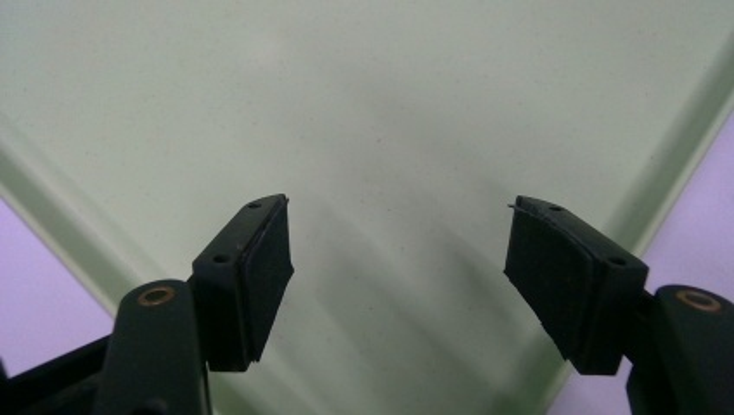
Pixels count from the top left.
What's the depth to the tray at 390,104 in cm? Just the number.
14.3
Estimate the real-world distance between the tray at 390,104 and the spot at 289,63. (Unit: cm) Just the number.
4.5
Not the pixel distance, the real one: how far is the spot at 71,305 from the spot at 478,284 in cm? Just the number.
14.3
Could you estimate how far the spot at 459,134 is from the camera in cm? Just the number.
13.8
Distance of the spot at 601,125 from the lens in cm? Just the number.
13.5
